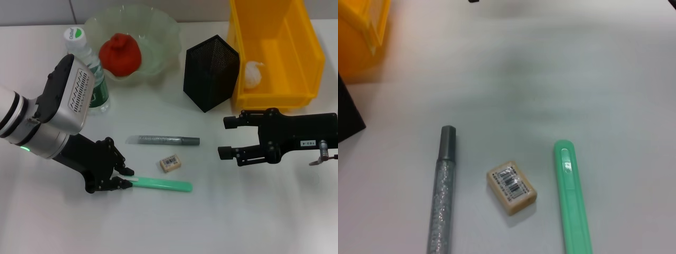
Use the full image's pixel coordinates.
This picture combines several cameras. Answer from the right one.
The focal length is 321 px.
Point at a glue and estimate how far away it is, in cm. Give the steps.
Location: (441, 201)
Edges: (433, 189), (454, 190)
Size in pixels = √((454 − 433)² + (190 − 189)²) = 21 px
Physical size ≈ 1.4 cm
Distance from the camera = focal length × physical size / size in pixels = 321 × 1.4 / 21 = 21.4 cm
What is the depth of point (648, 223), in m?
0.216
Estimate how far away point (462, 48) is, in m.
0.331
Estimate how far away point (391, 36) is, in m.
0.344
